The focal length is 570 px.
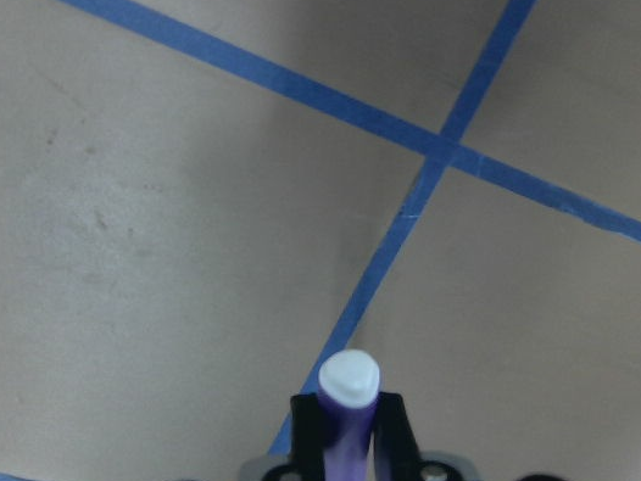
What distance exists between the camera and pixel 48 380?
0.864 ft

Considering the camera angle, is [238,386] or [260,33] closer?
[260,33]

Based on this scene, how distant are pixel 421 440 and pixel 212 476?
0.375ft

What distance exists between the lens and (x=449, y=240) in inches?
10.23

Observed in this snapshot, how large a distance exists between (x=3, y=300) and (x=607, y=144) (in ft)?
0.892

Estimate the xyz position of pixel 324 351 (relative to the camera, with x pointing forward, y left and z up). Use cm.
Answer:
(27.8, -0.2, -5.4)

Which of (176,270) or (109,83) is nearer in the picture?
(109,83)

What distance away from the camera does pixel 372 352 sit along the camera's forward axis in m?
0.282

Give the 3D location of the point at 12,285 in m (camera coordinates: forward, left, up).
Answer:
(0.240, 0.133, -0.019)

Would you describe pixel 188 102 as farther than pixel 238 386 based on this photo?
No

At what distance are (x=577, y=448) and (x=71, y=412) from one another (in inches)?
10.93

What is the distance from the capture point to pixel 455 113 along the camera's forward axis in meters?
0.233

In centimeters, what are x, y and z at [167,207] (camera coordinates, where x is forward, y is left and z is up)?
(23.4, 6.4, 1.4)

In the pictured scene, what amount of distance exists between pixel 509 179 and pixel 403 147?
0.168ft

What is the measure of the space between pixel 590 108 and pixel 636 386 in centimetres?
16.7

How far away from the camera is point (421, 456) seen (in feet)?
0.401

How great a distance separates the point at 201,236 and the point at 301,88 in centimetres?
7.6

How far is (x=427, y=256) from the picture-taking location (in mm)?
262

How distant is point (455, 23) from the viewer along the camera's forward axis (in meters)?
0.217

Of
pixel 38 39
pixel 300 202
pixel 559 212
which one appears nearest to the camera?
pixel 38 39

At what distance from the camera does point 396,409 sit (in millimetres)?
145

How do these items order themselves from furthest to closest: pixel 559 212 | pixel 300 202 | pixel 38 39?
pixel 559 212
pixel 300 202
pixel 38 39

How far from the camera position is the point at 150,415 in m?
0.281
